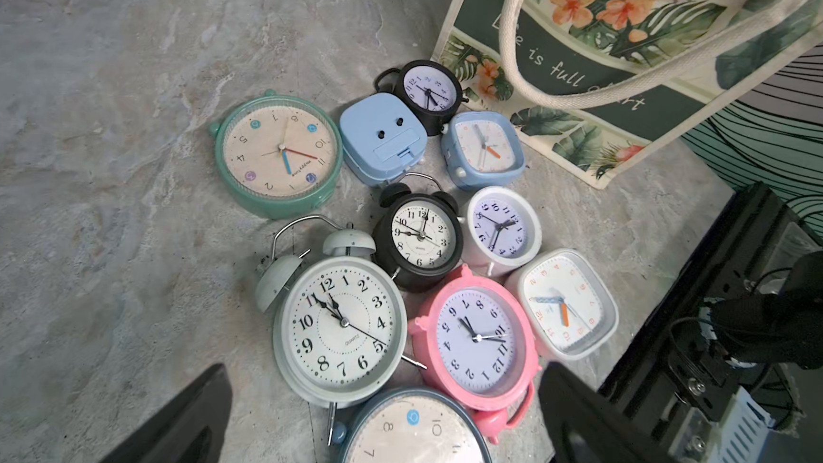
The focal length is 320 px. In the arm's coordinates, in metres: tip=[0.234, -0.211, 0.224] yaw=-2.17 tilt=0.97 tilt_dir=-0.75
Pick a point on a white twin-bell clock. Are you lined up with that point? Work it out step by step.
White twin-bell clock: pixel (340, 328)
Spot straight below the gripper: (338, 371)
Offset right in the image ~ 0.000 m
Offset up in the image ~ 0.029 m
Image right, in the arm's axes = (cos(yaw), sin(yaw)) = (cos(-2.17), sin(-2.17)) = (-0.564, -0.826)
Image up, in the arm's axes = (-sin(yaw), cos(yaw)) = (0.826, -0.564)
Move = offset right * image right + offset up * image up = 0.000 * (-0.564, -0.826) + 0.029 * (0.826, -0.564) = (0.024, -0.016) m
Goal = tip + move = (0.234, -0.211) + (0.024, -0.016) = (0.258, -0.227) m
Length of the move = sqrt(0.024**2 + (-0.016)**2) = 0.029 m
Lined up (within 0.02 m)? 0.029 >= 0.02, so no
